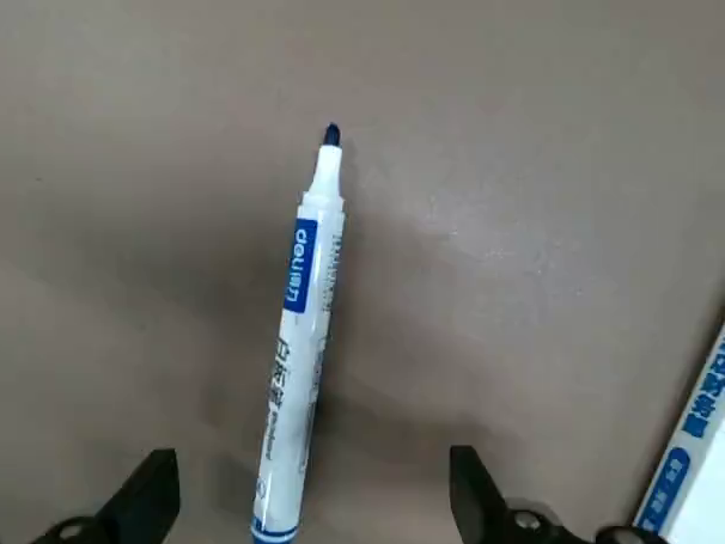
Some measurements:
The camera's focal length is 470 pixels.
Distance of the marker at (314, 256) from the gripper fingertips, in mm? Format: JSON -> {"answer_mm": 67}
